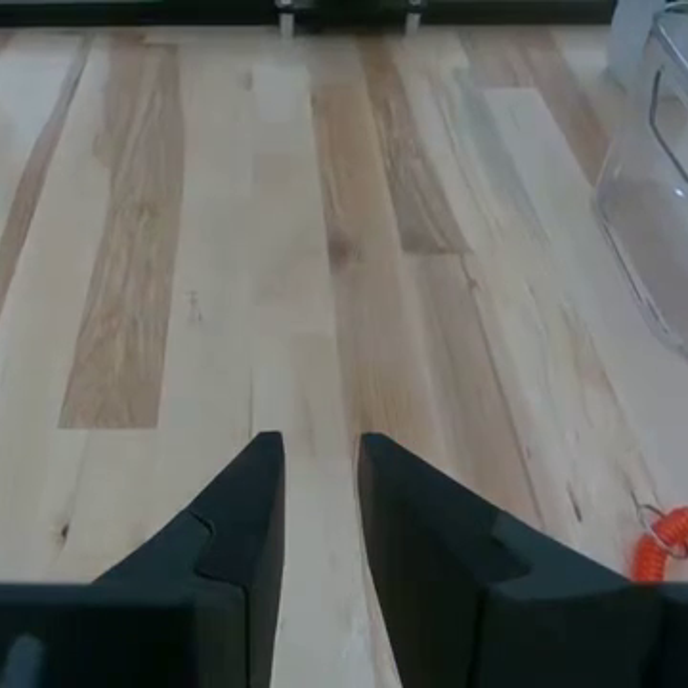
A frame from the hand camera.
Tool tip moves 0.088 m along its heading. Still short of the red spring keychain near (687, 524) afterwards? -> Yes.
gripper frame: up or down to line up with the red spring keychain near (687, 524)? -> Go down.
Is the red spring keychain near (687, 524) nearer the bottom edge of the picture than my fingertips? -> Yes.
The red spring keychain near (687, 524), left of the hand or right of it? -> That's right.
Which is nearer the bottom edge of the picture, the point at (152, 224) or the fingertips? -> The fingertips are closer to the bottom edge than the point at (152, 224).
